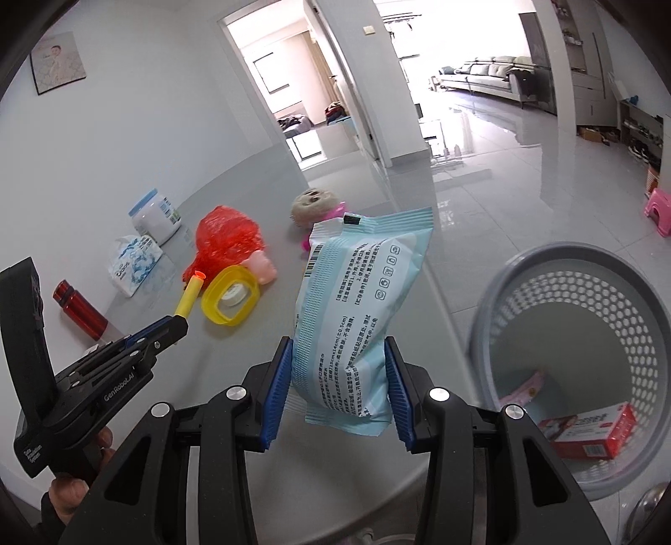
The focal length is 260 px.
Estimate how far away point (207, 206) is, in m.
0.727
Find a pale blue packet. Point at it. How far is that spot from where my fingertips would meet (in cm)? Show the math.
Where the fingertips would meet: at (339, 357), depth ≈ 12.9 cm
Pale blue packet: at (357, 319), depth ≈ 9.8 cm
Ahead = object depth - fingertip depth = 9.8 - 12.9 = -3.1 cm
Right of the fingertips ≈ 0.7 cm
Down from the fingertips ≈ -2.4 cm
Total distance = sqrt(ahead^2 + right^2 + down^2) = sqrt((-3.1)^2 + 0.7^2 + (-2.4)^2) = 4.0 cm
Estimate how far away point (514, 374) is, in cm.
34.6
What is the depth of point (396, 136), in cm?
200.3
